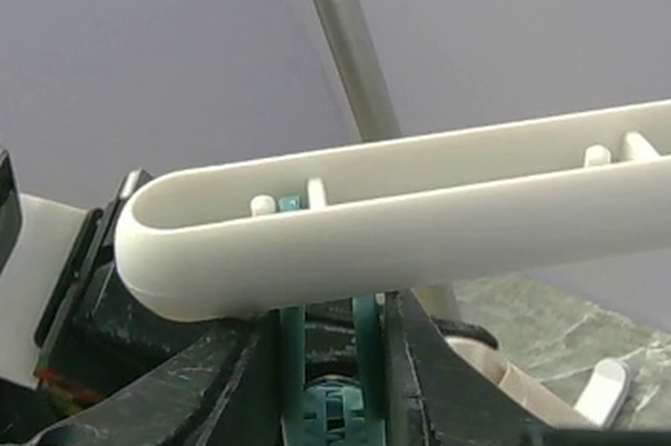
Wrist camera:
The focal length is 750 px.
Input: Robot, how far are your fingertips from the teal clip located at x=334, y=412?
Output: ~0.9 in
